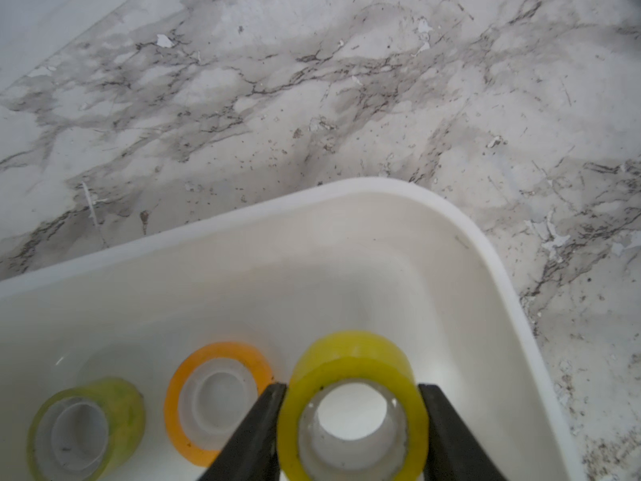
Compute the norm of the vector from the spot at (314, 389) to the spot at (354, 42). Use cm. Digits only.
19.6
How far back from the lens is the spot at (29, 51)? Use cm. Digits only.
19.2
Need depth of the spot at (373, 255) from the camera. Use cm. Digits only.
15.3
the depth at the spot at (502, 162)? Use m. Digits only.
0.156
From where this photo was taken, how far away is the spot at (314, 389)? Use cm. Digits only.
7.6
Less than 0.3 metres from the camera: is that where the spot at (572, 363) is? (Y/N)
Y
